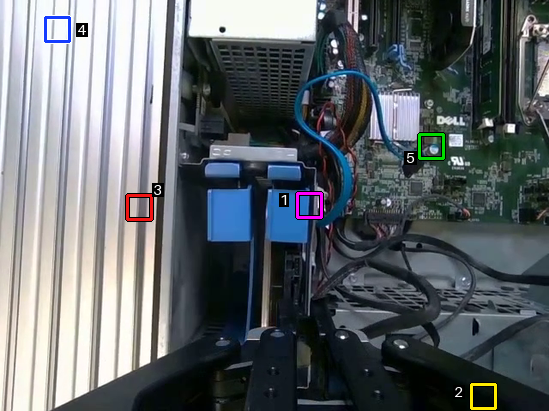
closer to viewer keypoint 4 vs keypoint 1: keypoint 1
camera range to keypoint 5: 30.1 cm
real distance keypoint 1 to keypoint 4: 32.5 cm
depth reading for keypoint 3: 32.4 cm
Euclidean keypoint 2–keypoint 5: 26.3 cm
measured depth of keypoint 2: 7.6 cm
